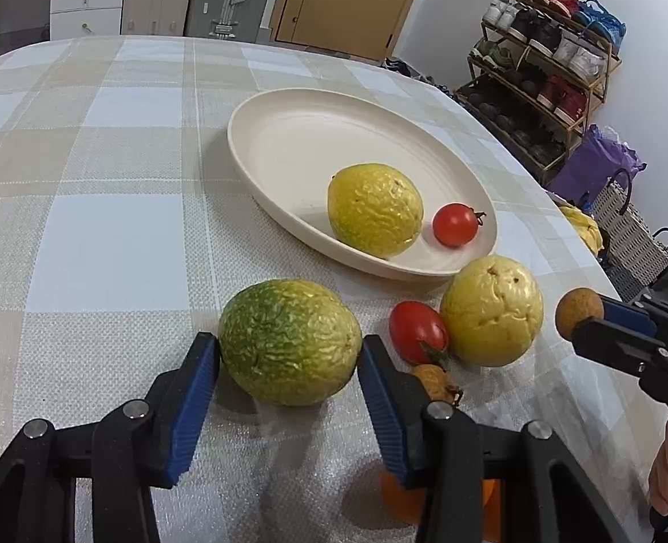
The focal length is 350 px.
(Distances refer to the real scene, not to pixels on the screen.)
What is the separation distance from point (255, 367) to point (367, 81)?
1.407ft

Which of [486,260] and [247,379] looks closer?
[247,379]

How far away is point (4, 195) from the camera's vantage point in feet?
0.420

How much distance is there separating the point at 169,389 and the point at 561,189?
153.0 centimetres

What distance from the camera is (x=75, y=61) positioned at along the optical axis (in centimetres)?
23.6

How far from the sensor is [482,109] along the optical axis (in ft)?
4.671

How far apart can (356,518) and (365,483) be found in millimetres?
15

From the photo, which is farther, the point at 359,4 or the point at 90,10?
the point at 359,4

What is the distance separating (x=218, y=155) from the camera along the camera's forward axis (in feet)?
0.695

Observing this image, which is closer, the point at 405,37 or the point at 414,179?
the point at 414,179

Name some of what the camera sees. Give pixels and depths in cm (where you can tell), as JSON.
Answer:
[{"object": "small brown fruit", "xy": [433, 383]}, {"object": "tomato", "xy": [454, 226], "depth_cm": 21.6}, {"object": "cream plate", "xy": [274, 109], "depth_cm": 24.3}, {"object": "shoe rack", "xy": [543, 62], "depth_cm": 116.4}, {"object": "yellow fruit", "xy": [374, 209], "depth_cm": 16.3}, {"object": "green-yellow bumpy fruit", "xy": [290, 341], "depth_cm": 10.3}]

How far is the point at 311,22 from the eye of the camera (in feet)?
5.846

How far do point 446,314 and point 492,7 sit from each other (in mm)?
1733

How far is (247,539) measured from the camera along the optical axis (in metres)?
0.093

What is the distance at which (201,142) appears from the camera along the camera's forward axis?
0.708 feet

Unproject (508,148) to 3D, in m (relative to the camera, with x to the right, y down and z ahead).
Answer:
(0.831, -0.550, 1.427)

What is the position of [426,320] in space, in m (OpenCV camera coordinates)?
(0.041, 0.022, 0.151)

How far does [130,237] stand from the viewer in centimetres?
15.0
